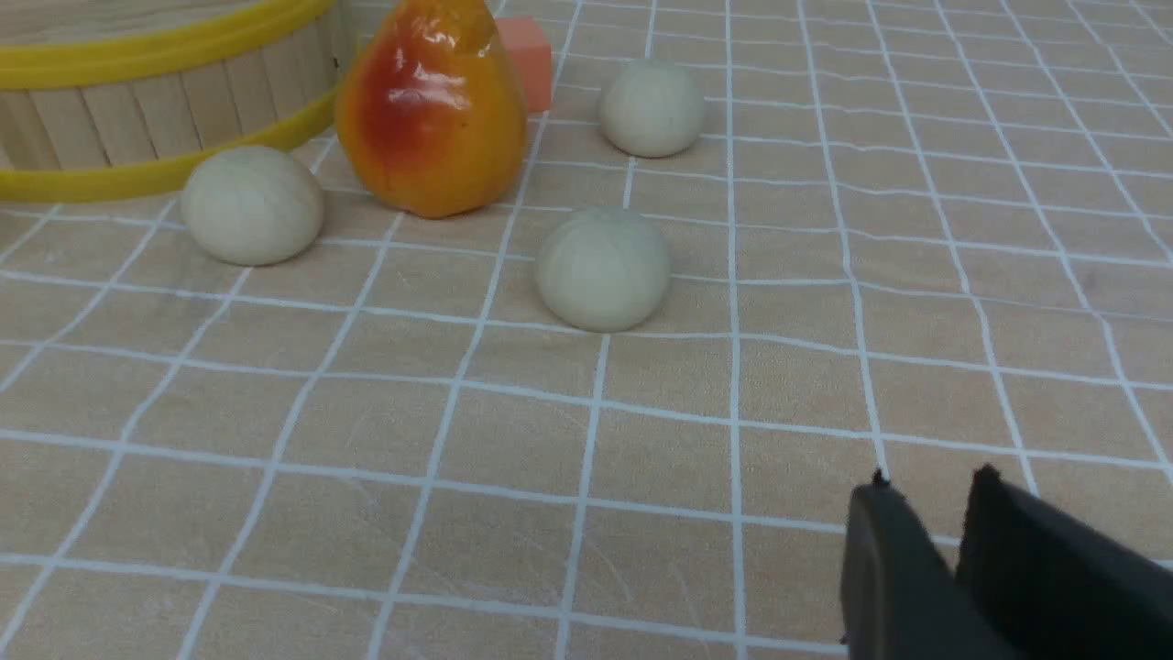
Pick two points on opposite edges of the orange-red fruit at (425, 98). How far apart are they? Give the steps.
True span: about 7.7 cm
Edge pixels: (351, 69), (528, 139)
Apparent span = sqrt((528 - 351)^2 + (139 - 69)^2) = 190 px
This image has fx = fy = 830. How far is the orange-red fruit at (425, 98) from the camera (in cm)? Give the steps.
Distance = focal length * true span / apparent span = 830 * 7.7 / 190 = 33.6 cm
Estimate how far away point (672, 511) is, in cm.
25.9
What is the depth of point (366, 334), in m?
0.31
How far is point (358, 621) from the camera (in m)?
0.23
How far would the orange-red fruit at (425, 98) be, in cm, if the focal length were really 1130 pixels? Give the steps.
Distance = focal length * true span / apparent span = 1130 * 7.7 / 190 = 45.8 cm
